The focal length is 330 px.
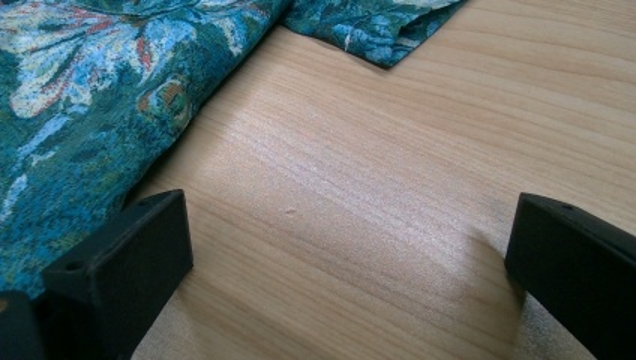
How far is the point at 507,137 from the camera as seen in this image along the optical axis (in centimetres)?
11.7

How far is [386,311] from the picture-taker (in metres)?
0.091

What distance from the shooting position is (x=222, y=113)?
0.123 meters

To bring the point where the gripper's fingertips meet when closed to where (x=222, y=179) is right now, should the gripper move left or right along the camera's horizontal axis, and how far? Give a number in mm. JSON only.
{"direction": "left", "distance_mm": 41}

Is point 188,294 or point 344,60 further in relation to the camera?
point 344,60

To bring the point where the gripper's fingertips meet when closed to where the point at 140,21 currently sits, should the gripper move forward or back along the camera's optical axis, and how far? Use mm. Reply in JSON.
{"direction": "forward", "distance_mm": 19}

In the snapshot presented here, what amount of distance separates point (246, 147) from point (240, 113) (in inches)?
0.62

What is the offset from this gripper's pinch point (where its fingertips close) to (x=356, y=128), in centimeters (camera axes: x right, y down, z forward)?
(0.5, -2.5, 0.7)

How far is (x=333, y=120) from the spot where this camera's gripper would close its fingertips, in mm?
30

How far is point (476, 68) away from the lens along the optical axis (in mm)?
132

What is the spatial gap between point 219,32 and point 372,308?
0.108 m

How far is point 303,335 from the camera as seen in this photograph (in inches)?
3.47

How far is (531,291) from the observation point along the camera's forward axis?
2.98 inches

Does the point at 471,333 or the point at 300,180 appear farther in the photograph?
the point at 300,180

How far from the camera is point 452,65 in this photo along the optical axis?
0.133m

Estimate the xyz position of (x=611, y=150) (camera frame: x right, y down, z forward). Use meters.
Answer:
(0.103, -0.010, 0.114)

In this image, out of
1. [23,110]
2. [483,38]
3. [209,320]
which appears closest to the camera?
[209,320]

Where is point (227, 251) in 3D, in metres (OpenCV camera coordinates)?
(-0.027, 0.022, 0.099)

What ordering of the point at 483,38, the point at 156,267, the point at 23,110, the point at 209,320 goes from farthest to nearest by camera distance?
the point at 483,38, the point at 23,110, the point at 209,320, the point at 156,267

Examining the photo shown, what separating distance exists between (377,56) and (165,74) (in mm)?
79

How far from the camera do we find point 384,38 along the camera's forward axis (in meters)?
0.127

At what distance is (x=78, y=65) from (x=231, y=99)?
0.188 ft

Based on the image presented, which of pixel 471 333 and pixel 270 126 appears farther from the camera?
pixel 270 126

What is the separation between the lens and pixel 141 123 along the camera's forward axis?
0.345ft

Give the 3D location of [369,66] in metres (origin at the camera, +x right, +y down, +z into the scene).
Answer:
(0.021, -0.046, 0.133)

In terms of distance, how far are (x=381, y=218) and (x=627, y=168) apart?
0.087 meters

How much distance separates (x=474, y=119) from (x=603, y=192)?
4.7 cm
